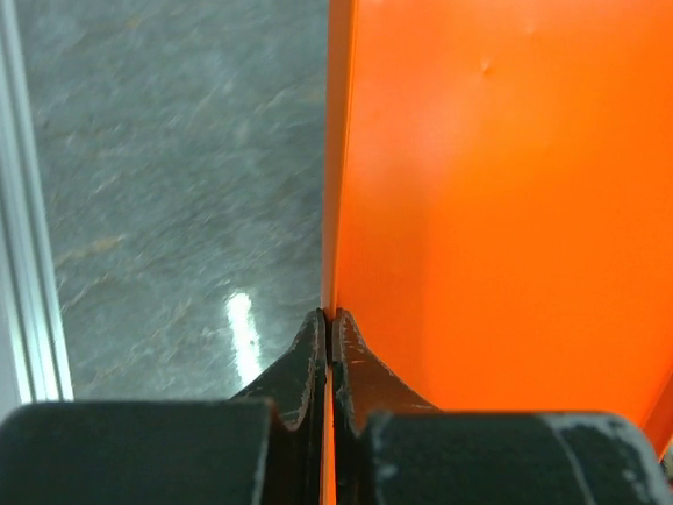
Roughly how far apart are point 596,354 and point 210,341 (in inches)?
12.74

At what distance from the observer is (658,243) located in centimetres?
17.9

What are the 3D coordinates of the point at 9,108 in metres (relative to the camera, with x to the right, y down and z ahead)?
(-0.297, -0.130, 0.411)

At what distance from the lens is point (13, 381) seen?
410 millimetres

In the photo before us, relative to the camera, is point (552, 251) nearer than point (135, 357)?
Yes

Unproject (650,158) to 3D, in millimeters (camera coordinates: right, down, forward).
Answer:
(111, -33, 160)

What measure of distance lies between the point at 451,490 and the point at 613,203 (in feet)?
0.544

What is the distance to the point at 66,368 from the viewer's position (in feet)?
1.329

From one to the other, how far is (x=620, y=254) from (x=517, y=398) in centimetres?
7.5

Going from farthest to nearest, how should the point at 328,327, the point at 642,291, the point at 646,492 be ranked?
the point at 642,291 → the point at 328,327 → the point at 646,492

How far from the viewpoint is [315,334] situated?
0.116 m

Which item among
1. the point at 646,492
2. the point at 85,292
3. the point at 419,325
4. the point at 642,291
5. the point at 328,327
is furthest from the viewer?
the point at 85,292

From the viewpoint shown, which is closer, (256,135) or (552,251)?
(552,251)

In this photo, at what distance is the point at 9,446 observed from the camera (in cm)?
3.2

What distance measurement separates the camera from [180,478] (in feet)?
0.099

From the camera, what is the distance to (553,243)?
165 millimetres

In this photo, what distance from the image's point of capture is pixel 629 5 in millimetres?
135

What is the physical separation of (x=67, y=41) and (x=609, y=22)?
45.4 centimetres

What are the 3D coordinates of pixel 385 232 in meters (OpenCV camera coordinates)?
(0.015, -0.006, 0.144)

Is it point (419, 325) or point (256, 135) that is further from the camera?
point (256, 135)

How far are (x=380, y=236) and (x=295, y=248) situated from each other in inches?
11.69

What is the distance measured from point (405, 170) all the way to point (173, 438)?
115mm

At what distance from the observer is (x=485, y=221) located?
0.152 meters
